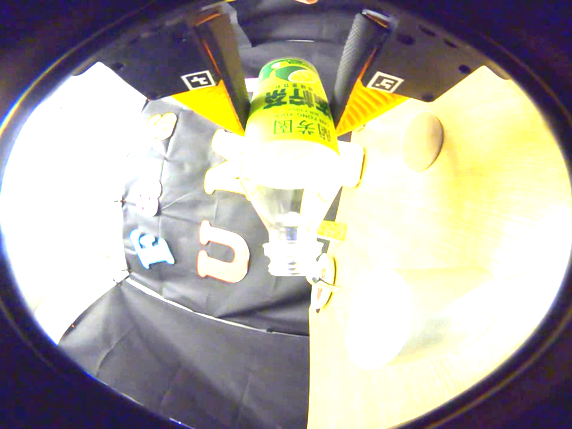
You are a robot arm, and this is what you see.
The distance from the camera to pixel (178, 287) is 93.3 centimetres.
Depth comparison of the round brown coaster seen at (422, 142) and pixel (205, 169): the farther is pixel (205, 169).
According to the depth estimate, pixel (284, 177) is 9.4 centimetres from the camera.
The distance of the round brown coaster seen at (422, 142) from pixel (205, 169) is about 85.6 centimetres.
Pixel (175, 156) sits 83.6 centimetres from the camera.
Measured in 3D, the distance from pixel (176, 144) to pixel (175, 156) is 7.6 centimetres.
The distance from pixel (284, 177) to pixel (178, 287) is 117.8 centimetres.
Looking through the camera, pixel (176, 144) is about 82.6 centimetres away.
